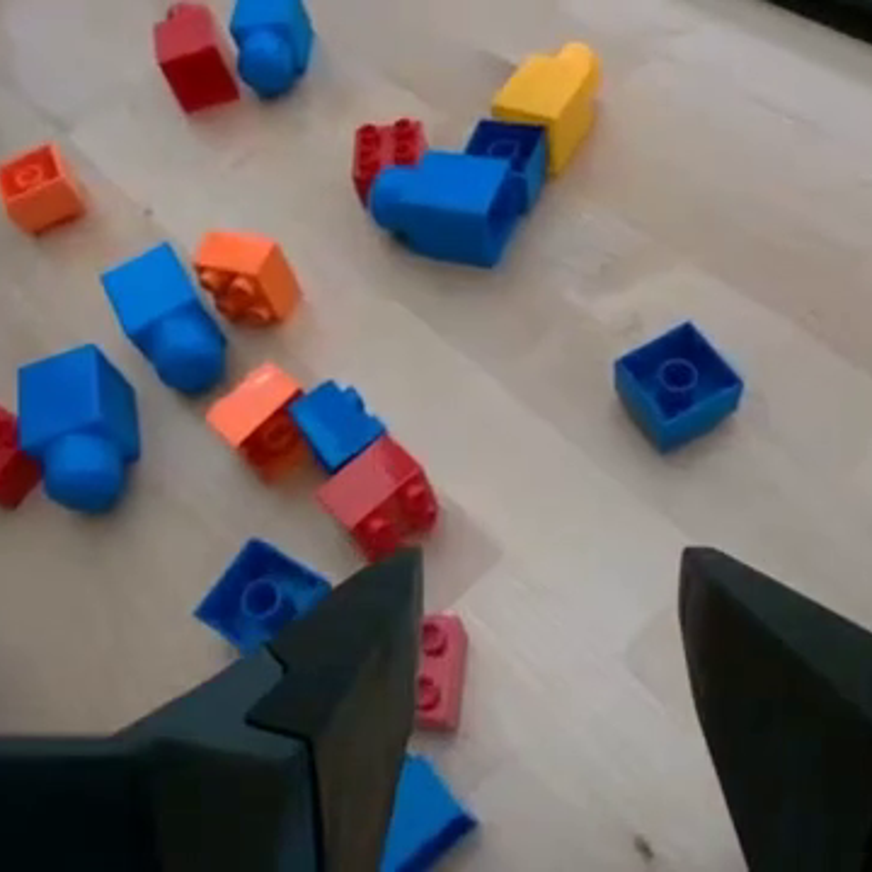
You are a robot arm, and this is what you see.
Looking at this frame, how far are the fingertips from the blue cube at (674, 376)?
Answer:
18.1 centimeters
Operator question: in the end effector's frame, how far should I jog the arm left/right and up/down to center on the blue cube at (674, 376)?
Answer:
5.9 centimeters right and 2.0 centimeters down
